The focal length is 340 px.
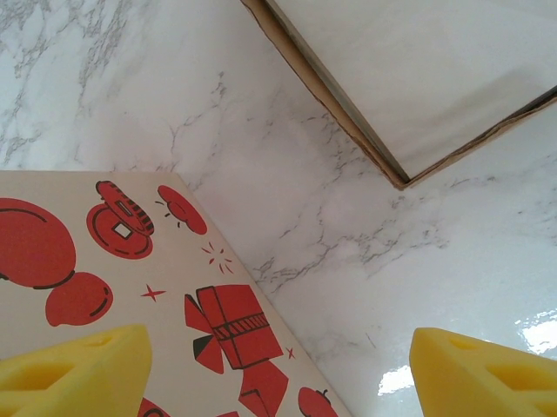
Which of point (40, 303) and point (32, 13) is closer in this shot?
point (40, 303)

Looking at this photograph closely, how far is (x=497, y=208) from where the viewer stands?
6.41 inches

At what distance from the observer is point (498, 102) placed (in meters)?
0.134

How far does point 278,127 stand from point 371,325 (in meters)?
0.128

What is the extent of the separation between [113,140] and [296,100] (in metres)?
0.155

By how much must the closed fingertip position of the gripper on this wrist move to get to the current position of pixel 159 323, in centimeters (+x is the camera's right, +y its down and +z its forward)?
(-5.2, 1.3, 5.5)

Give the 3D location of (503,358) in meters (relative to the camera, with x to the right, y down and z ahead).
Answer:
(0.047, 0.031, 0.071)

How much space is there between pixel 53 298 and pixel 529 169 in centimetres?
20.6

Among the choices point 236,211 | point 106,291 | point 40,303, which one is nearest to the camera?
point 40,303

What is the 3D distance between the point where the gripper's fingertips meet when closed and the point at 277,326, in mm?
122

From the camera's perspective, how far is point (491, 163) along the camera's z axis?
0.162m

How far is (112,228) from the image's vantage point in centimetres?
16.5

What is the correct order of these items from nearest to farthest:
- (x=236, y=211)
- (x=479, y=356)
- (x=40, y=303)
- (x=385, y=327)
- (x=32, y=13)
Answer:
(x=479, y=356) < (x=40, y=303) < (x=385, y=327) < (x=236, y=211) < (x=32, y=13)

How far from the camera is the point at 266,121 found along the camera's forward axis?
20.9 centimetres

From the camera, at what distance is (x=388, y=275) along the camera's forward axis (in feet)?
0.617

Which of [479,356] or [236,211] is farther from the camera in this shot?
[236,211]

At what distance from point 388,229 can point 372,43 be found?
9.3 centimetres

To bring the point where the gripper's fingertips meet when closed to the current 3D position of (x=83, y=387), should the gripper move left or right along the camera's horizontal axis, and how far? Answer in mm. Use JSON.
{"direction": "left", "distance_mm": 37}

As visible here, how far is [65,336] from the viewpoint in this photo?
0.117 meters

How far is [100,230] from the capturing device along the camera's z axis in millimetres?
158

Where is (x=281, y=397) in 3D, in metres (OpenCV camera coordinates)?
(0.002, 0.095, 0.173)

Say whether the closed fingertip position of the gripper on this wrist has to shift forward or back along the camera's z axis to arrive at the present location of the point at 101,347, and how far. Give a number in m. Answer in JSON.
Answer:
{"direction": "back", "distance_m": 0.017}

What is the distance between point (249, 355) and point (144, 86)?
0.649ft

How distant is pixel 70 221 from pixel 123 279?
35 mm

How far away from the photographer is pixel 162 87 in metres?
0.241

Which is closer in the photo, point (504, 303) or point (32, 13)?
point (504, 303)

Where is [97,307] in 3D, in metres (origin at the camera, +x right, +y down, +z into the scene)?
(-0.071, 0.037, 0.132)
